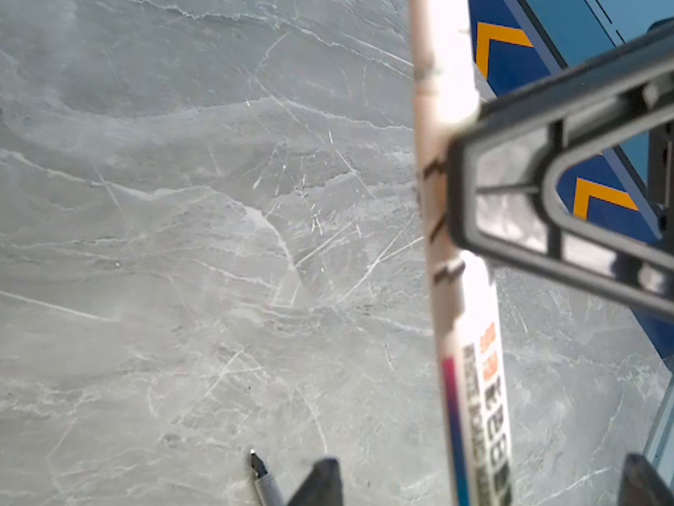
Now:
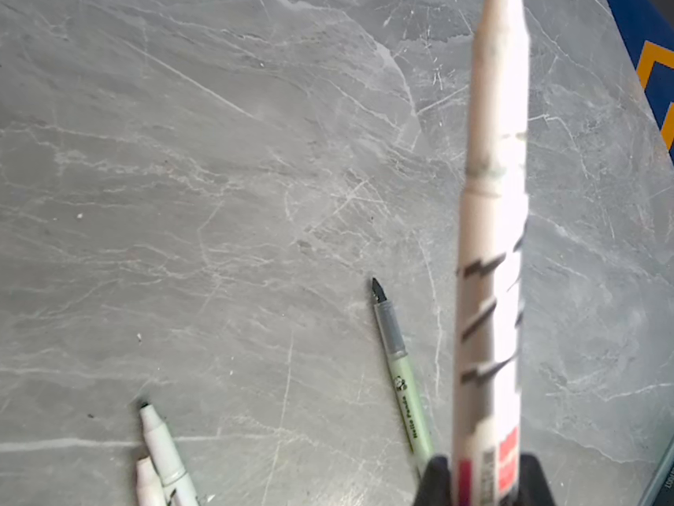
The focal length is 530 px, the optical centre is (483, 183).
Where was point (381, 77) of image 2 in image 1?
[253, 241]
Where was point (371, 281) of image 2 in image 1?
[250, 457]
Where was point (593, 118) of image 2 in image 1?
hidden
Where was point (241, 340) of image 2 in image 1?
out of view
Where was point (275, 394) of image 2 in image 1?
out of view
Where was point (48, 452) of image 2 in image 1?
out of view
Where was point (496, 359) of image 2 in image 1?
moved
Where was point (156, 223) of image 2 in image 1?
out of view
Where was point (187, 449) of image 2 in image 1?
out of view
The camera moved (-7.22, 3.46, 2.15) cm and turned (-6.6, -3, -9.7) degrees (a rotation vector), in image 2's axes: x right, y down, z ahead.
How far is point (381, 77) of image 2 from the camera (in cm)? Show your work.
Match in image 1: (253, 241)
Lens distortion: small, but non-square pixels can throw off triangulation
Estimated depth ≈ 35.3 cm
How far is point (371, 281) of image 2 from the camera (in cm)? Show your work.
Match in image 1: (250, 457)
Lens distortion: small, but non-square pixels can throw off triangulation
Estimated depth ≈ 30.5 cm
